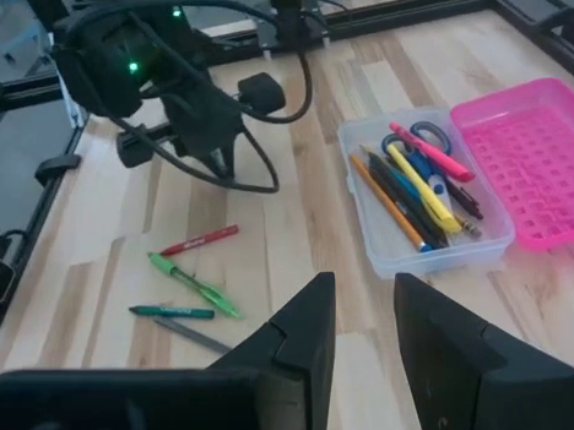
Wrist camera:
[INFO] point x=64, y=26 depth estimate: 12.2 in.
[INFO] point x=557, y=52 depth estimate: 21.4 in.
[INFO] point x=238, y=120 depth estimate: 15.4 in.
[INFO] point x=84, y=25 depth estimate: 12.2 in.
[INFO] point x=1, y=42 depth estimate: 128.7 in.
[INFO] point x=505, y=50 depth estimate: 23.2 in.
